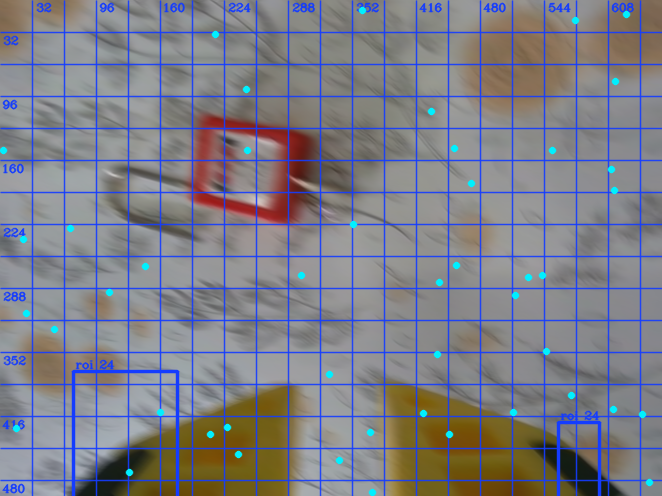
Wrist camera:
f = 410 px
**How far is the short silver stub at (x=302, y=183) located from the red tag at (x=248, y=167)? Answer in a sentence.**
I get 0.023 metres.

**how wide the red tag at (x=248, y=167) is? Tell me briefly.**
0.048 metres, roughly.

